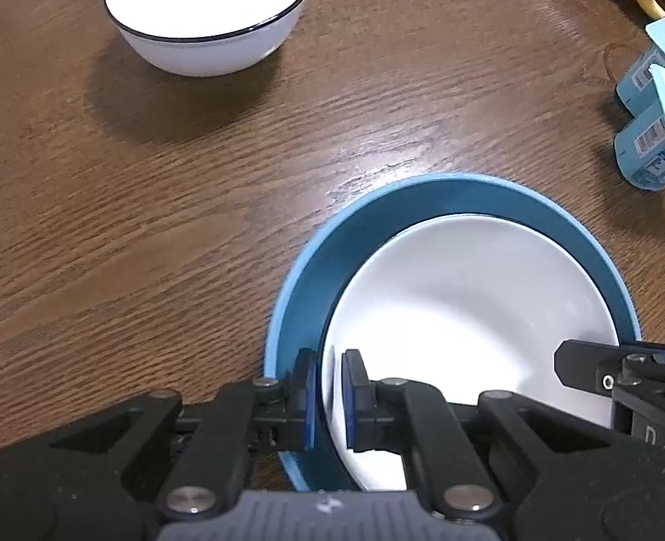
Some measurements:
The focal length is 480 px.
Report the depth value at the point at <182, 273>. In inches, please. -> 8.9 inches.
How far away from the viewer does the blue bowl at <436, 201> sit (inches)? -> 6.9 inches.
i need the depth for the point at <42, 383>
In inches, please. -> 7.9 inches.
